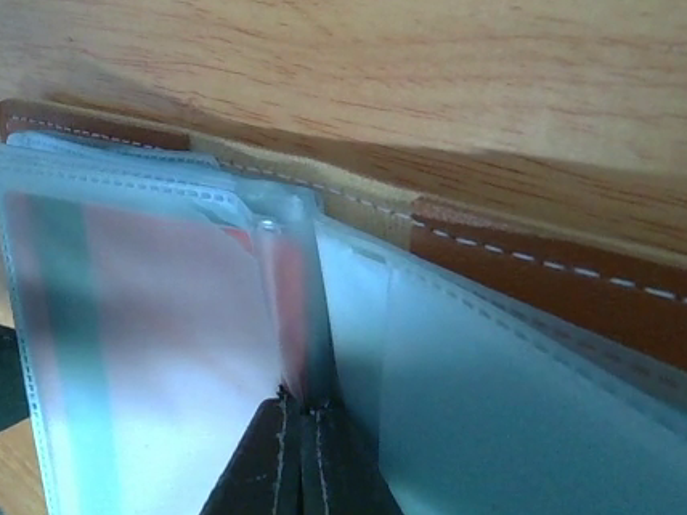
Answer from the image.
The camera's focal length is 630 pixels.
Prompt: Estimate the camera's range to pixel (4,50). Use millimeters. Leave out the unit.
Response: 127

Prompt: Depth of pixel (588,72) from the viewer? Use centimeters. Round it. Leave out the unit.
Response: 6

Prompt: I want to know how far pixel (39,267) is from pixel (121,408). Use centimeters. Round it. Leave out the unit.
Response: 3

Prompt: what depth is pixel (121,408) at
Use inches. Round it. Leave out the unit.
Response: 4

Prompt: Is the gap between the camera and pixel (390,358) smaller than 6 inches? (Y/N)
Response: Y

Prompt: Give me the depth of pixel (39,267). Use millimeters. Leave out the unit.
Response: 106

